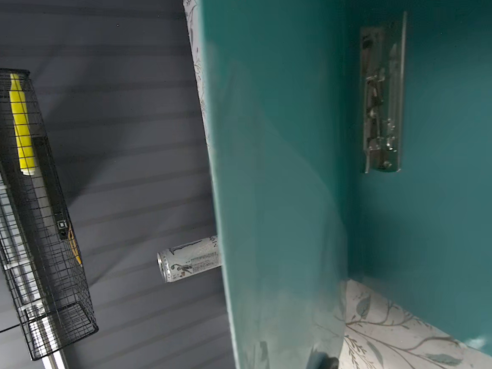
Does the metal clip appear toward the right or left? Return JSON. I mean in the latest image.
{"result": "right"}
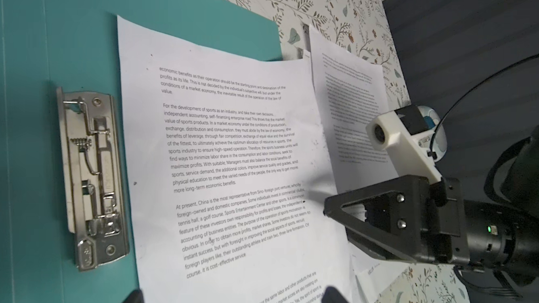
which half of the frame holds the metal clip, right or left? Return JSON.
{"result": "left"}
